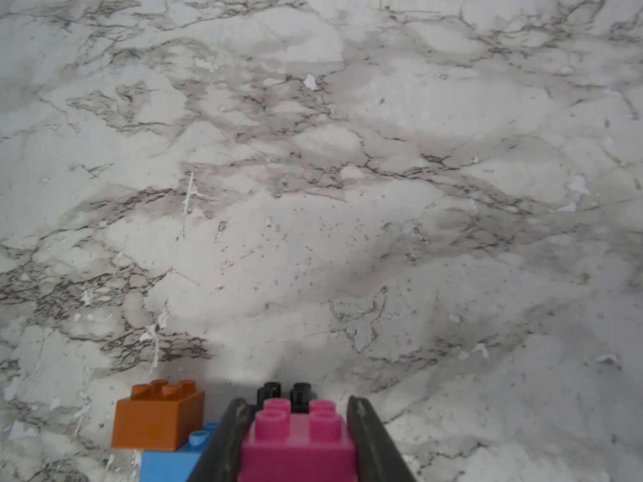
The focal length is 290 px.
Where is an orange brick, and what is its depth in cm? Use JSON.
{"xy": [160, 414], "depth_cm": 13.3}
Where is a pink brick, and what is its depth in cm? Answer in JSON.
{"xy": [297, 473], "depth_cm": 7.3}
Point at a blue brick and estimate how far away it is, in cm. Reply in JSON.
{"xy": [166, 468], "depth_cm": 12.7}
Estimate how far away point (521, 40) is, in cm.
20.0
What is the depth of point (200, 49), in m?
0.226
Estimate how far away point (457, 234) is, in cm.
17.1
